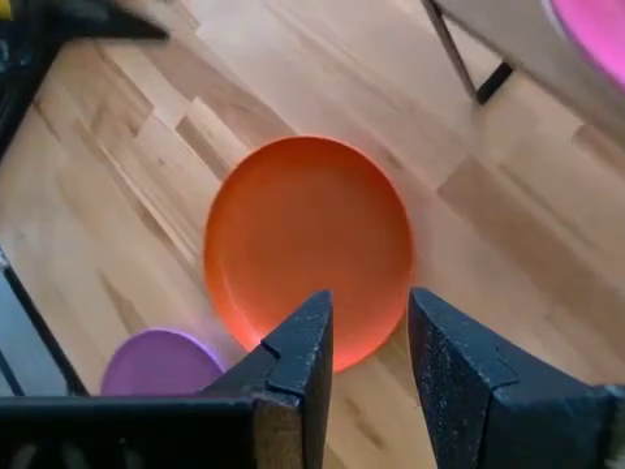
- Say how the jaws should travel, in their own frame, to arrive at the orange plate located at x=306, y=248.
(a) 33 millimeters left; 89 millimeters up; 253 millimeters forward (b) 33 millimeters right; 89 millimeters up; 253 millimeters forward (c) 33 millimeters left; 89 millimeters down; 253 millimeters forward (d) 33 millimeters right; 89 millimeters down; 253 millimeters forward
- (c) 33 millimeters left; 89 millimeters down; 253 millimeters forward
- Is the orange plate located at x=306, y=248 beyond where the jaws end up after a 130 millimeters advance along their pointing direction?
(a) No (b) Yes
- (b) Yes
